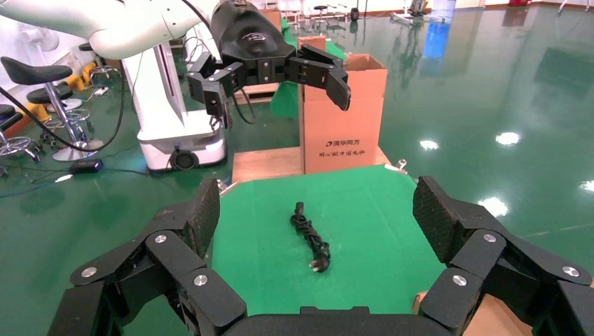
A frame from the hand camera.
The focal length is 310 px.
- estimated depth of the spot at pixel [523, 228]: 1.45 meters.
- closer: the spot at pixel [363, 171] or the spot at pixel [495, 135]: The spot at pixel [363, 171].
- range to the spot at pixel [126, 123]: 2.84 meters.
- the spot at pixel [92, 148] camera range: 2.38 meters.
